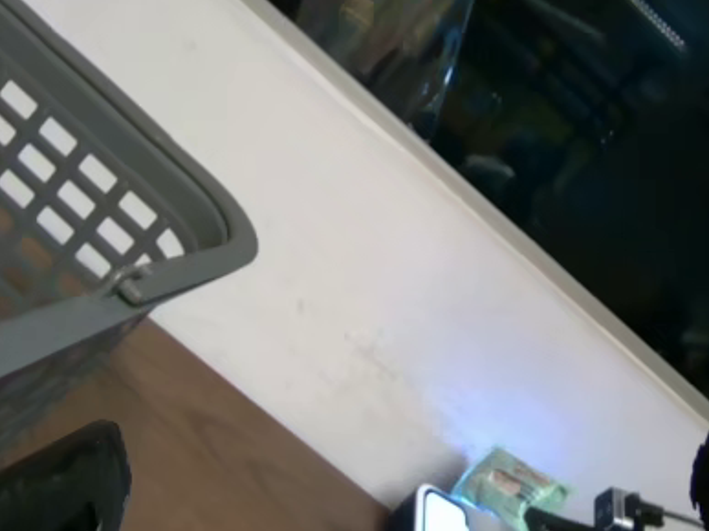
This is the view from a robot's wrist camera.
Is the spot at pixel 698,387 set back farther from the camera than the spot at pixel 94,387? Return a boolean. True
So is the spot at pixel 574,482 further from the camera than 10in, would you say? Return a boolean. True
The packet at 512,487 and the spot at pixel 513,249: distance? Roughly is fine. Roughly 11in.
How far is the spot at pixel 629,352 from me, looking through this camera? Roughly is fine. I'd estimate 28in.
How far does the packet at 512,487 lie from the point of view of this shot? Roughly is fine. 27in or so.
